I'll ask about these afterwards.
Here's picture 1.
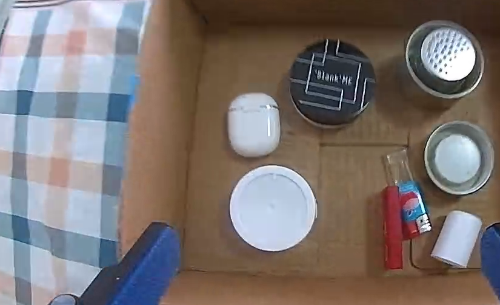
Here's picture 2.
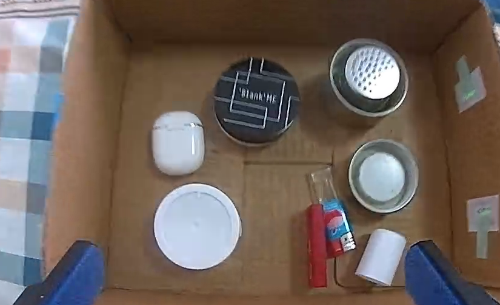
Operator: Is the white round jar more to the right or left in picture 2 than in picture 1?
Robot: left
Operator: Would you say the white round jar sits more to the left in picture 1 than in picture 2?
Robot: no
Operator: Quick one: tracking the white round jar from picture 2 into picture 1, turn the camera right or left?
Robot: right
